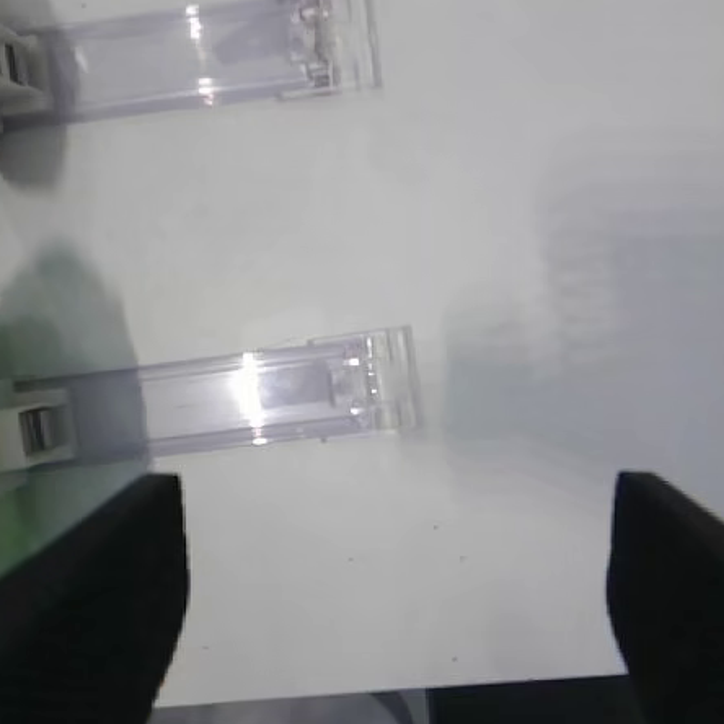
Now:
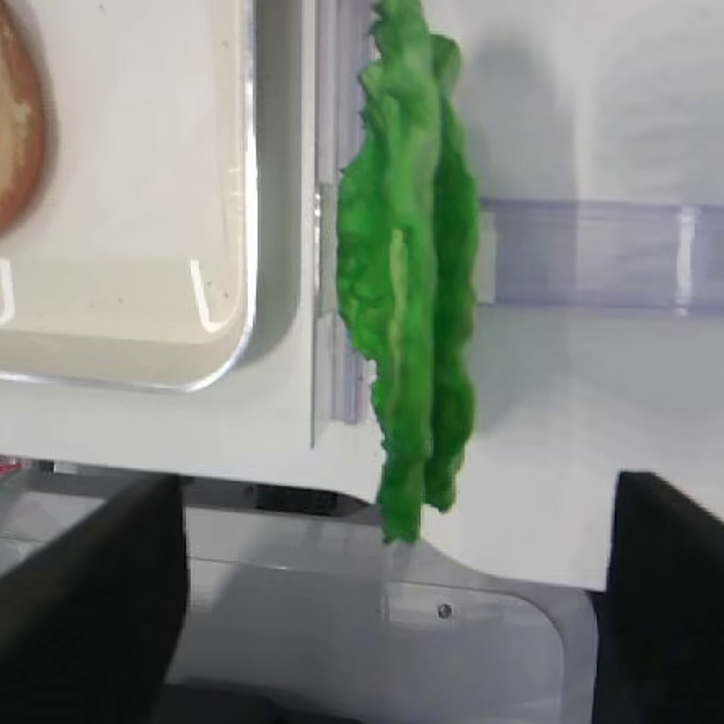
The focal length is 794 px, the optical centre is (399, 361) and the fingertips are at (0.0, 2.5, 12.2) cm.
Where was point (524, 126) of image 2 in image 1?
[83, 315]
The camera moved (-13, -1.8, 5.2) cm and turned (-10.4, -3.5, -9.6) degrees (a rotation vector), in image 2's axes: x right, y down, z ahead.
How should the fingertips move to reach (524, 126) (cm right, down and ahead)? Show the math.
Match in image 1: (83, 315)
Lens distortion: small
Corrected for the turn = (83, 315) rotated by (10.4, 3.5, 9.6) degrees = (153, 121)
Parallax in x = 153 − 524 = -371 px
Pixels from centre = 153 − 399 = -246 px
Depth = (focal length × move right − pixels from centre × move ahead) ÷ parallax = (794 × (-13) − (-246) × 5.2) ÷ (-371) = (-10322 − (-1279.2)) ÷ (-371) = -9042.8 ÷ (-371) = 24.4 cm
Right of the camera = (x − centre x) × depth ÷ focal length = (524 − 399) × 24.4 ÷ 794 = 3.8 cm
Down from the camera = (y − centre y) × depth ÷ focal length = (126 − 361) × 24.4 ÷ 794 = -7.2 cm
From the fingertips = (right, down, depth) − fingertips = (3.8, -7.2, 24.4) − (0.0, 2.5, 12.2) = (3.8, -9.7, 12.2) cm
If I closed now, would that point be between the fingertips? no
